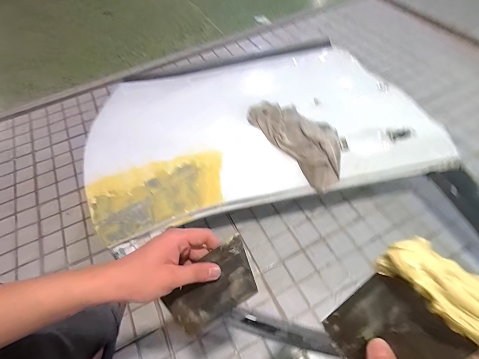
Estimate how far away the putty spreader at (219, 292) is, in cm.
35.9
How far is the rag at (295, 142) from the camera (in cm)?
89.2
